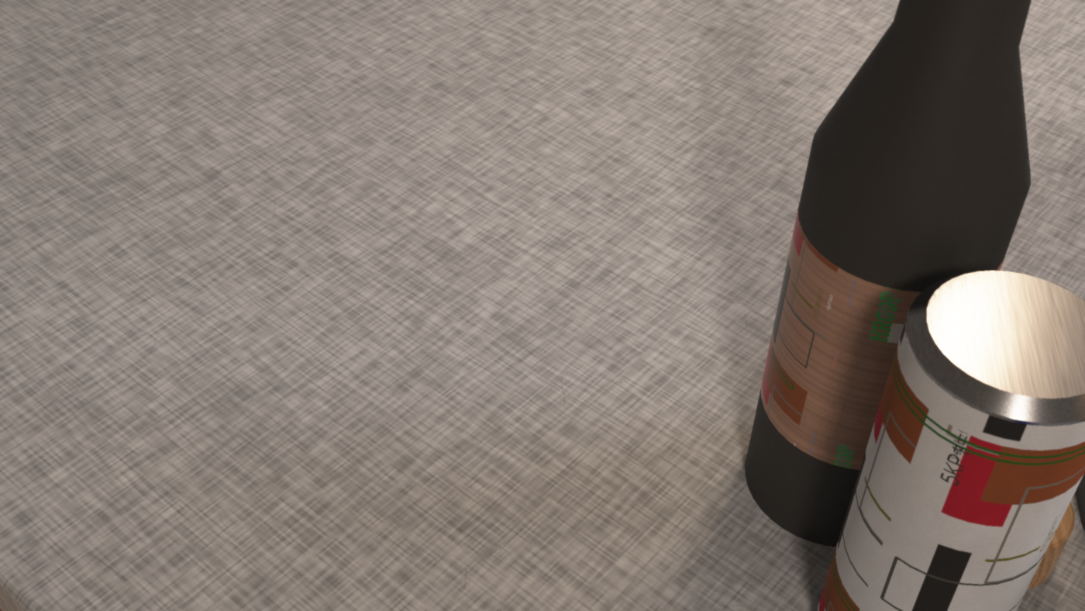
Taking 850 mm as the threshold, is the point at x=791, y=436 beyond it from the camera?
no
Tell me the distance from the camera to the point at x=136, y=272. Answer in mm. Just the number.
511
How far is the point at x=501, y=265 from where the picture was taken, in mm? Just the number.
521
Tell me if the point at x=865, y=459 is nearer to the camera than 530 mm.
yes
Would the point at x=803, y=446 be farther from the viewpoint than the point at x=349, y=107?
no
I'm wondering how far the point at x=349, y=107 is from the point at x=803, y=446. Answer in mm. Just the number.
309
Find the distance between the point at x=865, y=459 and the point at x=136, y=272. Answer in mm. Just the number.
312
